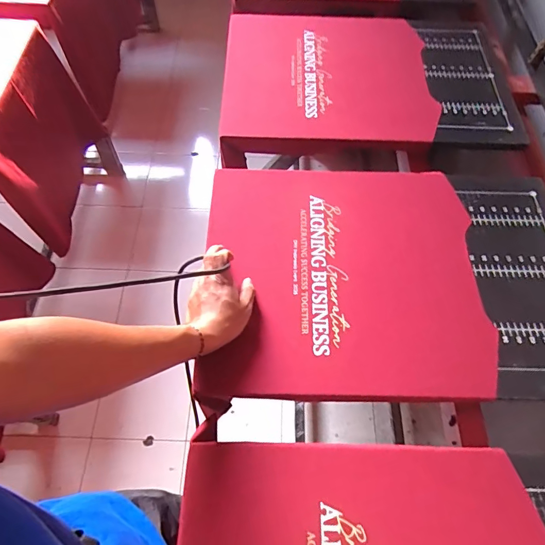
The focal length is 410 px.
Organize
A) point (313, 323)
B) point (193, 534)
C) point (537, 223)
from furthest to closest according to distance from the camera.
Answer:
1. point (537, 223)
2. point (313, 323)
3. point (193, 534)

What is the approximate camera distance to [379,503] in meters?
0.504

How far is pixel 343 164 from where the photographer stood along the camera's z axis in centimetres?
87.2

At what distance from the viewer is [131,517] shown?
1.719 ft

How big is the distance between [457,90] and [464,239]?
40.7cm

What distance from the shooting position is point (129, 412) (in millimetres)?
1421

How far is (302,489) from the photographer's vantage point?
507 mm

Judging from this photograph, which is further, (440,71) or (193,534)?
(440,71)

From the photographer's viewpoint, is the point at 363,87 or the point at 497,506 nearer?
the point at 497,506

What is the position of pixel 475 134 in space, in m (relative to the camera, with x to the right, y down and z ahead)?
(0.404, -0.276, 0.817)

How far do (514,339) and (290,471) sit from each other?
1.247ft

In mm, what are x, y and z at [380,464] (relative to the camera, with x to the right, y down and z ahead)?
(138, 244, 521)

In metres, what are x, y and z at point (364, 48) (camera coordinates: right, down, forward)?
(0.215, -0.521, 0.953)

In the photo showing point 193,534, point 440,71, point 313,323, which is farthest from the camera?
point 440,71

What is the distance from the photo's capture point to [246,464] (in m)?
0.525

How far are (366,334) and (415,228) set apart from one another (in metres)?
0.216

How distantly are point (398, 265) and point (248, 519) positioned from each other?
42.5cm

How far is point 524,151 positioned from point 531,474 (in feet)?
1.967

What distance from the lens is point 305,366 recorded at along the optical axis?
0.576 m

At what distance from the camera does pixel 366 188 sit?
73.3cm

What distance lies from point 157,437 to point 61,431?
1.068 ft

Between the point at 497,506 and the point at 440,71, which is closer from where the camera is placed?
the point at 497,506

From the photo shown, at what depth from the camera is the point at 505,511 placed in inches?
19.65
